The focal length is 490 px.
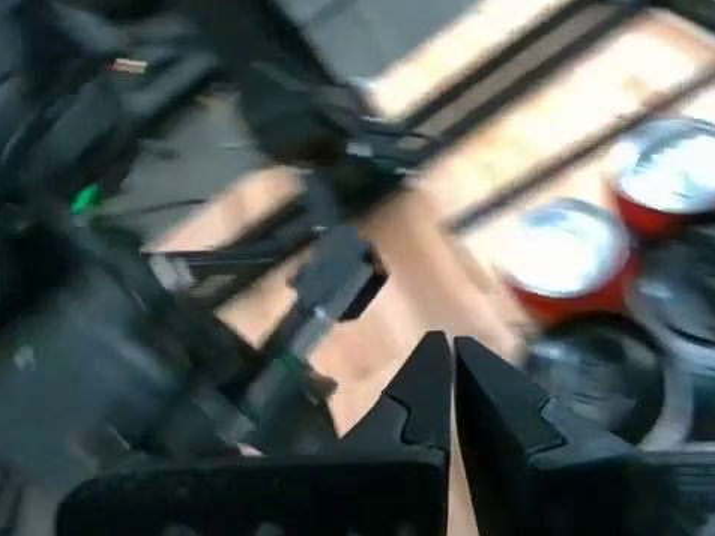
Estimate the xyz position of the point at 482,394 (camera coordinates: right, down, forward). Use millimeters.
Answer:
(20, 20, 74)

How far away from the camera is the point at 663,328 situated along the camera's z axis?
0.510 ft

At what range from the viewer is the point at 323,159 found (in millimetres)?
489

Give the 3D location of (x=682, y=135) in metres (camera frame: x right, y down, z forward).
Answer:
(0.158, -0.064, 0.218)

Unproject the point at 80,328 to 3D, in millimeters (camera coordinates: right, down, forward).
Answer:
(-81, 18, 154)

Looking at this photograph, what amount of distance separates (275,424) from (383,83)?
54.9cm

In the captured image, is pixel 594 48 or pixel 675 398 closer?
pixel 675 398

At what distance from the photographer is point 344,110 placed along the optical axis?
46.0 centimetres

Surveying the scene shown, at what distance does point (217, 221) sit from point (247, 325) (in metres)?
0.188

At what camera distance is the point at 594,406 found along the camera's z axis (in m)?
0.157

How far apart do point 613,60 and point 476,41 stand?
0.177 metres

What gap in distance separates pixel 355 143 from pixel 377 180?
0.180 ft

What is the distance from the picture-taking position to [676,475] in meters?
0.033

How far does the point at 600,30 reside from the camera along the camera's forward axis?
485 millimetres

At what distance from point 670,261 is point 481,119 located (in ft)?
1.243

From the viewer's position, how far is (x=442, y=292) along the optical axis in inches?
17.42

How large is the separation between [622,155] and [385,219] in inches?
12.22

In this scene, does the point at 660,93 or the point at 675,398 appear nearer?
the point at 675,398

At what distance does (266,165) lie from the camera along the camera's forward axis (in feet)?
2.242

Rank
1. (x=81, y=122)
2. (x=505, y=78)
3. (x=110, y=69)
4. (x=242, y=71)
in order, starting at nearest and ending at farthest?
(x=81, y=122), (x=110, y=69), (x=242, y=71), (x=505, y=78)

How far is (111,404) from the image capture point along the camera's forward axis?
0.148m

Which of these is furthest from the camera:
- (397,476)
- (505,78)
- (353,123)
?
(505,78)

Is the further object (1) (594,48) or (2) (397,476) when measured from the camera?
(1) (594,48)
